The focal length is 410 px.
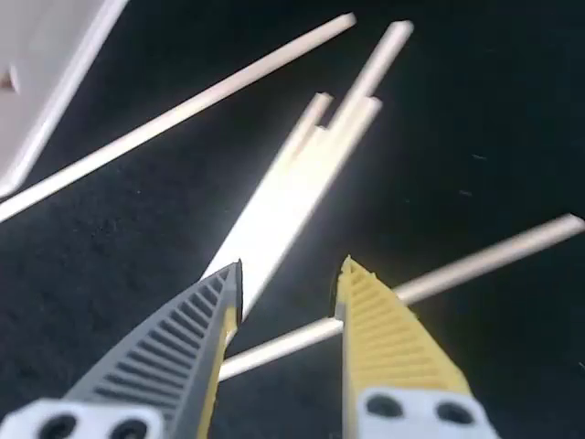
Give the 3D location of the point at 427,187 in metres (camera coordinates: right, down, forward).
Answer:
(0.060, -0.011, 0.171)

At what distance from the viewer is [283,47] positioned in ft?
0.543

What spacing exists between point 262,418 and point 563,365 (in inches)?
5.32

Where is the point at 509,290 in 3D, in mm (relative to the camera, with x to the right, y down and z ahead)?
(96, 32, 175)

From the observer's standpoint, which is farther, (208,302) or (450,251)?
(450,251)

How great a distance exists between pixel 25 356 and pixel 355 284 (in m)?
0.167

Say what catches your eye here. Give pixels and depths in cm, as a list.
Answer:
- single chopstick (494, 257): 17.3 cm
- basket (37, 55): 16.9 cm

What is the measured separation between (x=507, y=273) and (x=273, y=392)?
4.53 inches

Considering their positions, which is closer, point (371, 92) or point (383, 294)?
point (383, 294)

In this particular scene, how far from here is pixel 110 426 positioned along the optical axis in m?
0.068

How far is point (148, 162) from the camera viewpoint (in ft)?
0.579

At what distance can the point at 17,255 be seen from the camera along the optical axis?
186 millimetres

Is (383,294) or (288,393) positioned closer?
(383,294)

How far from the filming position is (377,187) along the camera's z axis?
17.2 cm

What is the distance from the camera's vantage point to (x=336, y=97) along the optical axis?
16.7 cm

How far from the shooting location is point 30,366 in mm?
197

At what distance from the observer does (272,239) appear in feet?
0.587
